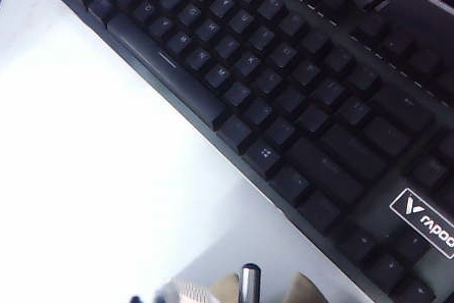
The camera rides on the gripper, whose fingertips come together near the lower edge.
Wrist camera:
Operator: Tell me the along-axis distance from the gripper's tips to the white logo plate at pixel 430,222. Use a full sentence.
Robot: Depth-wise, along the approach, the white logo plate at pixel 430,222 lies in front of the fingers by 13.4 centimeters.
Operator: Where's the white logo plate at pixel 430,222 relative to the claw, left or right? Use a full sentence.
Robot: The white logo plate at pixel 430,222 lies to the gripper's right.
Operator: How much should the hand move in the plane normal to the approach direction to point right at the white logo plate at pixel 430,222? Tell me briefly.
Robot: Go 14.0 centimeters right and 10.3 centimeters down.
